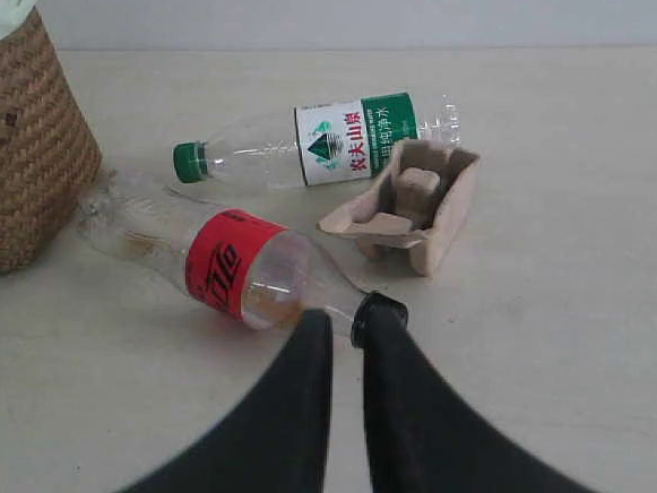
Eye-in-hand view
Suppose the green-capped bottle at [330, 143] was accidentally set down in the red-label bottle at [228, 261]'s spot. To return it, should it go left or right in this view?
right
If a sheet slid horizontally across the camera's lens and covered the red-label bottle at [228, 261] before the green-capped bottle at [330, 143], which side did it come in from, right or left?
left
